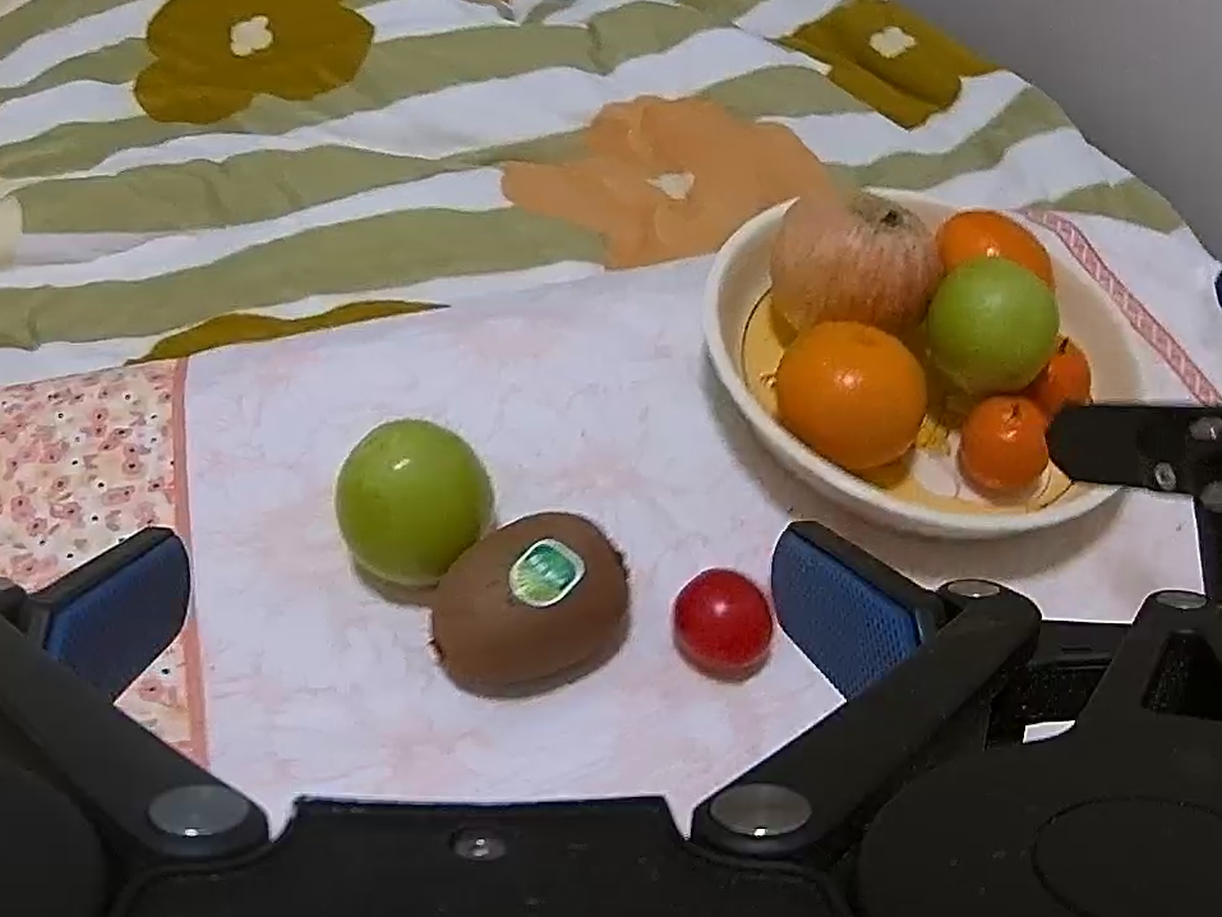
Does the green apple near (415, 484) come in narrower than 2.5 in? True or false?
=> true
right or left: to end up in the horizontal centre of the frame, which way does the green apple move?
=> right
